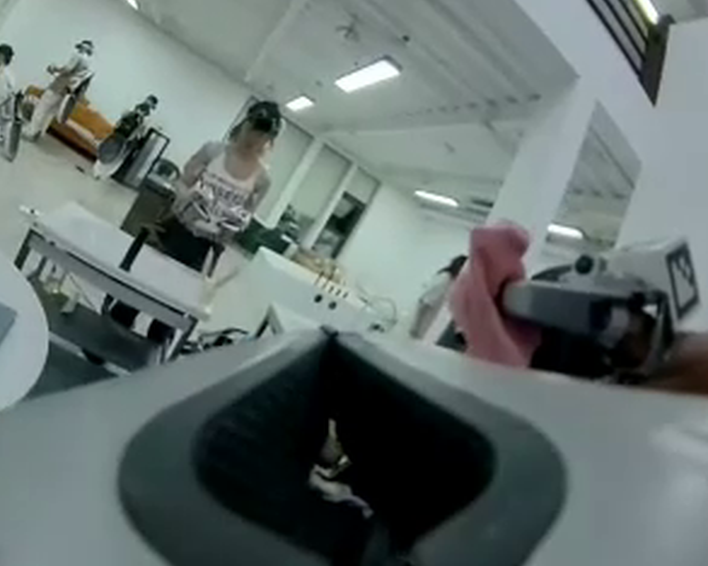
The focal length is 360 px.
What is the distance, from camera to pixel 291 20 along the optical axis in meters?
2.961

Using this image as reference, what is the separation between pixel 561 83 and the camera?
1864mm

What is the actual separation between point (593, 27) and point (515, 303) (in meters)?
2.562

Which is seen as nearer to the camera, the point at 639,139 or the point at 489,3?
the point at 489,3

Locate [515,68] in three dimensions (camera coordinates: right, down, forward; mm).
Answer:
(1300, -1555, 2343)

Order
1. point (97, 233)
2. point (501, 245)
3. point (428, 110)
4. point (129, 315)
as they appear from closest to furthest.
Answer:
point (501, 245) < point (97, 233) < point (129, 315) < point (428, 110)

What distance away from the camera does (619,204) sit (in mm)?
3702

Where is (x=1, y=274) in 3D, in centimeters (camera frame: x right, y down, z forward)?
(-60.7, 3.7, 49.8)

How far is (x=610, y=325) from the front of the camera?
0.237 m

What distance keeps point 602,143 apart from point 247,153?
8.240 feet

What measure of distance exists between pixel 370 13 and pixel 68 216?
272.7 cm

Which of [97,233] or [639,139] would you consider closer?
[97,233]

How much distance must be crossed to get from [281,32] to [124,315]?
3333 millimetres

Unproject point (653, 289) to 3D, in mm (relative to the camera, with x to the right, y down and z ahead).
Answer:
(222, 20, 242)

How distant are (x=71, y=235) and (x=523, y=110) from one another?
3341mm

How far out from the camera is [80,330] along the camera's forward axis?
1367 millimetres

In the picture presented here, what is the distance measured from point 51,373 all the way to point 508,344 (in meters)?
1.928

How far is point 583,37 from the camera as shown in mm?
1677

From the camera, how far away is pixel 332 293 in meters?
4.530

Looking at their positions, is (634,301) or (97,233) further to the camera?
(97,233)

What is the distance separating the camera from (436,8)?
204.2cm

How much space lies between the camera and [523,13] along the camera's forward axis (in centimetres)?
145.9

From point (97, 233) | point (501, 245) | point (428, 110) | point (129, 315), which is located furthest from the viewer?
point (428, 110)
